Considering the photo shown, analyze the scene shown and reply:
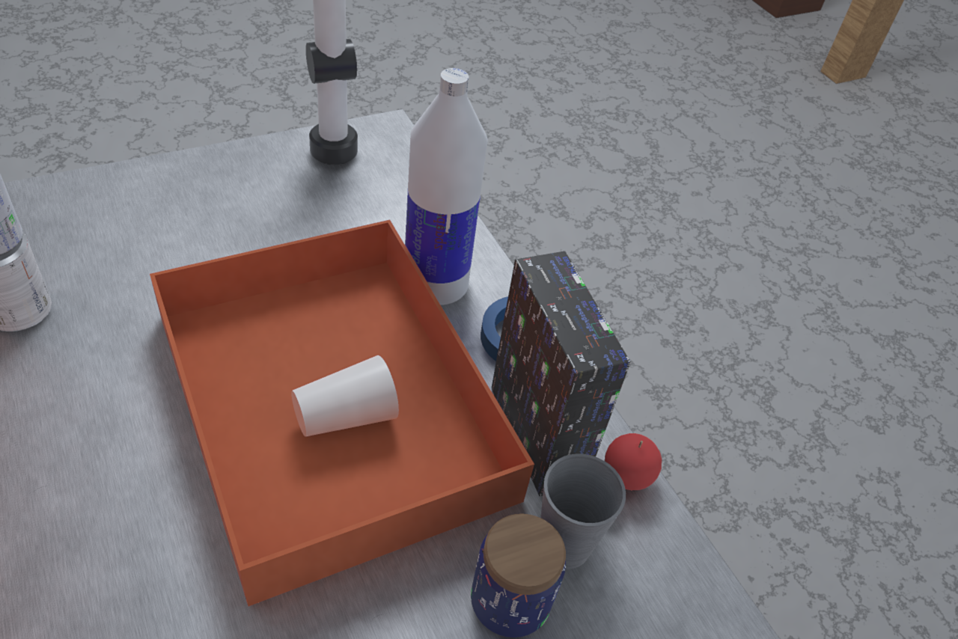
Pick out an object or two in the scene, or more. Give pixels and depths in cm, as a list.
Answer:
- jar [518,575]: 73.5 cm
- cup [347,399]: 89.5 cm

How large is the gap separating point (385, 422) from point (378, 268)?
0.829 ft

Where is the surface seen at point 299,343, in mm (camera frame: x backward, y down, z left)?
(-1020, 30, 219)

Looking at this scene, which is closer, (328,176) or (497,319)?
(497,319)

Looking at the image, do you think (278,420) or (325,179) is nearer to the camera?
(278,420)

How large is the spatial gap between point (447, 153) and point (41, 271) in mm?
553

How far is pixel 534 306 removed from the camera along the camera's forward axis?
824 millimetres

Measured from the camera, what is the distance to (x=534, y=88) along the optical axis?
2742mm

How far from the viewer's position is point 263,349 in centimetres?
100.8

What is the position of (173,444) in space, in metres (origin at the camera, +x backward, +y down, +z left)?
(-0.910, 0.136, 0.333)

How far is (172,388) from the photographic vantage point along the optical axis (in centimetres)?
96.0

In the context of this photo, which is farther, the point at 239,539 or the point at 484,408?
the point at 484,408

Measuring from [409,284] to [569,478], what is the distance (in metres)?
0.353

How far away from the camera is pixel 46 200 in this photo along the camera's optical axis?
1.151 m

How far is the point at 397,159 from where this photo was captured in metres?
1.294

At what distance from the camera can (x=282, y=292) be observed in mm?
1074

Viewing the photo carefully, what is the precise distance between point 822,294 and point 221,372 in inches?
67.93

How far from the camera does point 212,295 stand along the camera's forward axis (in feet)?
3.398
